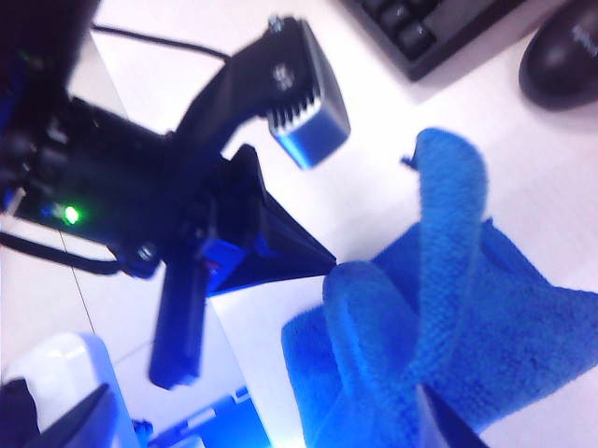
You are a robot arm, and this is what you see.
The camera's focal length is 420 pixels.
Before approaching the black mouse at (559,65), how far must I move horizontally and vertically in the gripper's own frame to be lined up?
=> 14.8 centimetres right and 3.2 centimetres up
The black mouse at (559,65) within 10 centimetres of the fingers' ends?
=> No
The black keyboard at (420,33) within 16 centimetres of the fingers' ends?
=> No
